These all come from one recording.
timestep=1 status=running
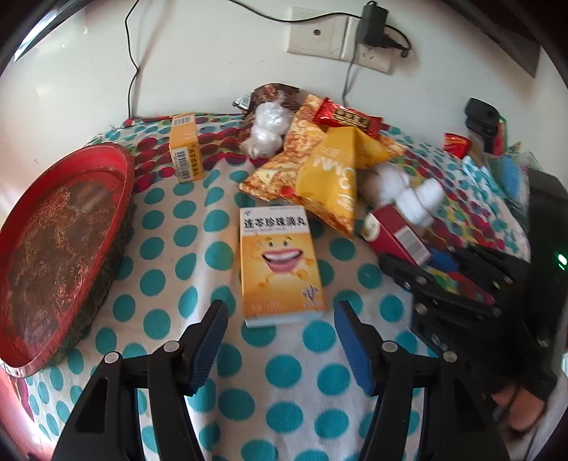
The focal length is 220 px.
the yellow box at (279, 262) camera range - 142 mm
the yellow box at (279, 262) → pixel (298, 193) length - 67 mm
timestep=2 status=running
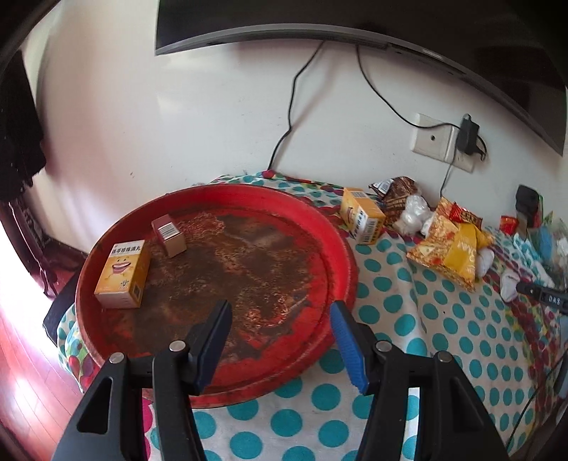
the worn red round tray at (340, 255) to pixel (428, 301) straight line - 132 mm
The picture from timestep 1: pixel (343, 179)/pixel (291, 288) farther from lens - pixel (343, 179)
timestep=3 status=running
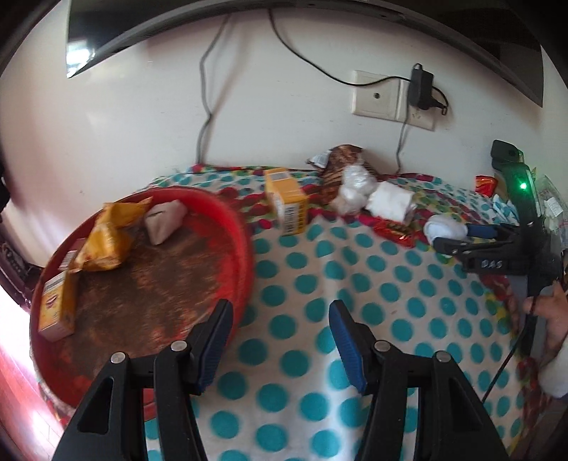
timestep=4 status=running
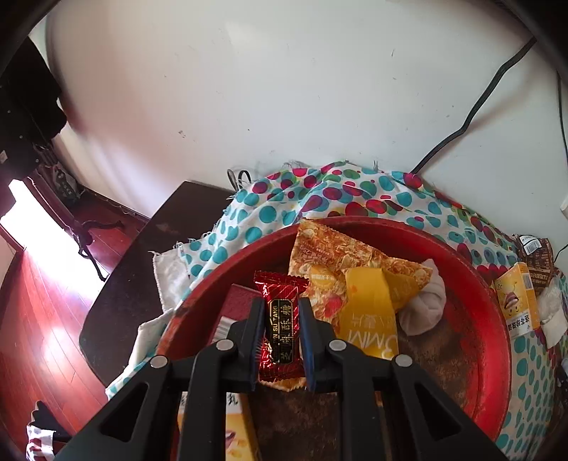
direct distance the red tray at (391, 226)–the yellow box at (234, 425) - 205 mm
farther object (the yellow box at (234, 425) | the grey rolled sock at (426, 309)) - the grey rolled sock
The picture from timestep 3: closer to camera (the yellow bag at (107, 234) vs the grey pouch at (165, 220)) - the yellow bag
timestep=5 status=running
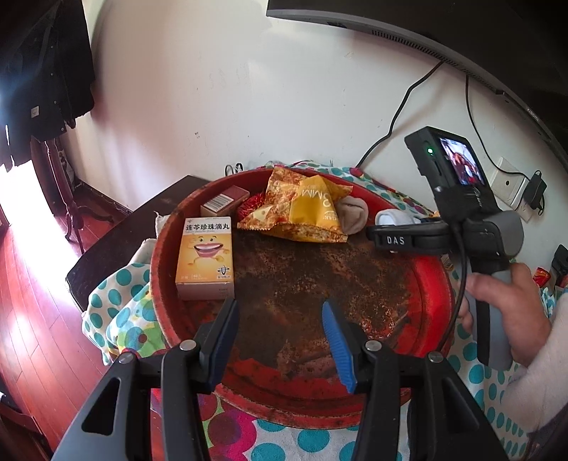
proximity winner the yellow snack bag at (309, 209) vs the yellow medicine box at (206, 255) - the yellow medicine box
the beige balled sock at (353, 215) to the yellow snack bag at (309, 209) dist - 74 mm
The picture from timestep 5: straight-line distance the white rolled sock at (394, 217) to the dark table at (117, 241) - 538 mm
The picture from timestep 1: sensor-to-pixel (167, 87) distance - 267 mm
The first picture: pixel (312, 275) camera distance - 139 mm
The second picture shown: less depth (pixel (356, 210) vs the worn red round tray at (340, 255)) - the worn red round tray at (340, 255)
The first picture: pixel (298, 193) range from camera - 178 mm
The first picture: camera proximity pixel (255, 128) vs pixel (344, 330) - pixel (344, 330)
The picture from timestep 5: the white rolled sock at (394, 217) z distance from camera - 228 mm
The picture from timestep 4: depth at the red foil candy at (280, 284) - 120 mm
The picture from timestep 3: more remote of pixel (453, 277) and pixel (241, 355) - pixel (453, 277)
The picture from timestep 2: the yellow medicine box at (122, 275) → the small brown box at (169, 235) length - 81 mm
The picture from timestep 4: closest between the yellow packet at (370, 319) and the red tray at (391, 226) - the yellow packet
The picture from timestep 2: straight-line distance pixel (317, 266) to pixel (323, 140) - 276 mm
